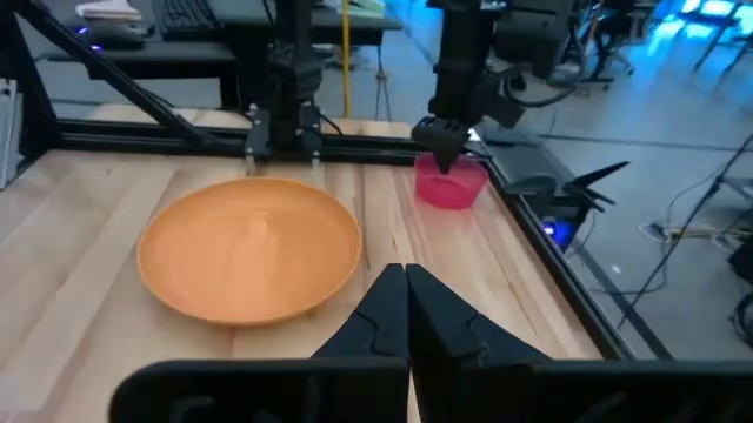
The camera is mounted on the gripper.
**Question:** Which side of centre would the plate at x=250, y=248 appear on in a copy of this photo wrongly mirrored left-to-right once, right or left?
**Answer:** right

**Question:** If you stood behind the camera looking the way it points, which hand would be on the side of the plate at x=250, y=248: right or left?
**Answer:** left

